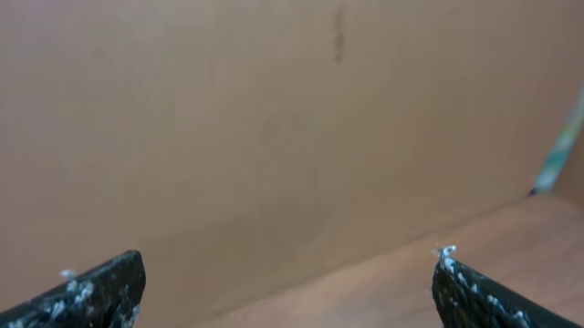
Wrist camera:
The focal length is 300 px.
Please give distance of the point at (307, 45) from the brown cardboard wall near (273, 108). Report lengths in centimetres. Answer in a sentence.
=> The distance from the point at (307, 45) to the brown cardboard wall near (273, 108) is 11.2 centimeters.
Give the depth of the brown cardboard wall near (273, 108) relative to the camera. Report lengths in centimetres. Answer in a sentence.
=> The z-distance from the camera to the brown cardboard wall near (273, 108) is 48.7 centimeters.
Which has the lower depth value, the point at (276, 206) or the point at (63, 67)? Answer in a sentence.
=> Out of the point at (276, 206) and the point at (63, 67), closest to the camera is the point at (63, 67).
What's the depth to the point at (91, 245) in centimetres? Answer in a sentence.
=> Measured from the camera, the point at (91, 245) is 49.8 centimeters away.
